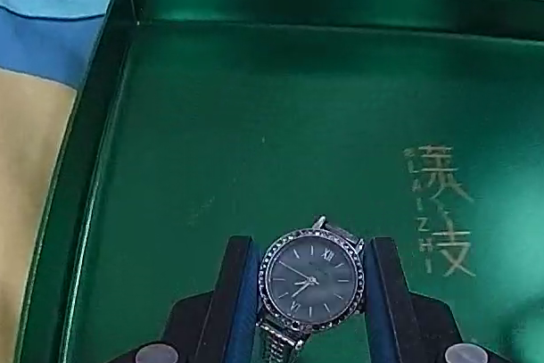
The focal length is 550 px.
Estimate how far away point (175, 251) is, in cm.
19.9
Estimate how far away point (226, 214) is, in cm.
21.1
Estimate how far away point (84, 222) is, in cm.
19.6
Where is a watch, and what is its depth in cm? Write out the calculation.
Position in the image: (309, 271)
Edge pixels: (267, 250), (334, 326)
Span in the image = sqrt((334 - 267)^2 + (326 - 250)^2) = 101 px
Physical span ≈ 2.0 cm
Depth = focal length * physical span / span in the image = 550 * 2.0 / 101 = 10.9 cm
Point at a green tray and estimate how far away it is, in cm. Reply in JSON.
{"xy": [483, 130], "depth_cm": 24.9}
